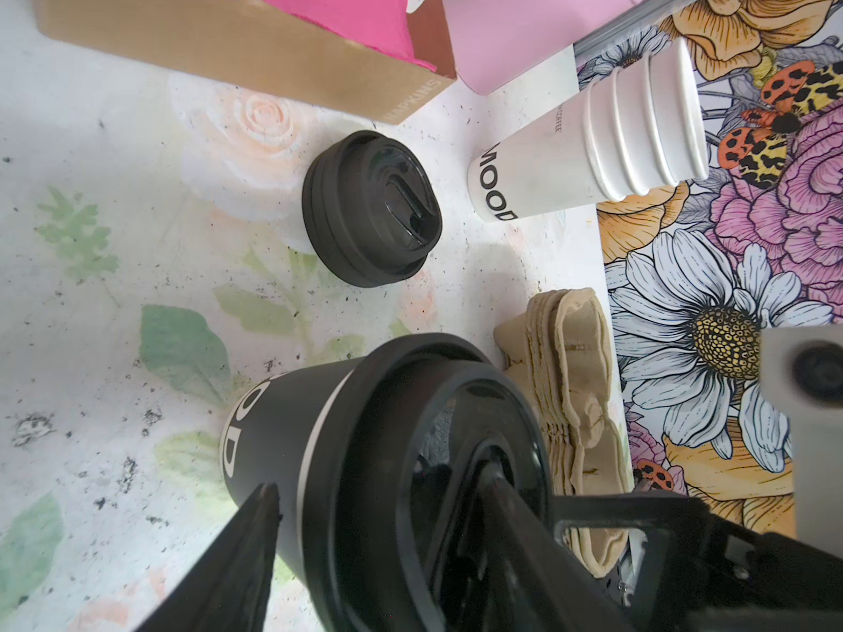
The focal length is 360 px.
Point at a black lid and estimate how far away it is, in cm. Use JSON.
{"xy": [371, 216], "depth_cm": 19.7}
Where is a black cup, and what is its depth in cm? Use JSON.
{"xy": [371, 437], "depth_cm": 8.5}
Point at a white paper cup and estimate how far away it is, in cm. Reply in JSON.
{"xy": [673, 83], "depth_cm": 22.1}
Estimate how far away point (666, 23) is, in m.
0.60
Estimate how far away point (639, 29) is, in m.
0.62
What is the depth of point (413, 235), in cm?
22.2
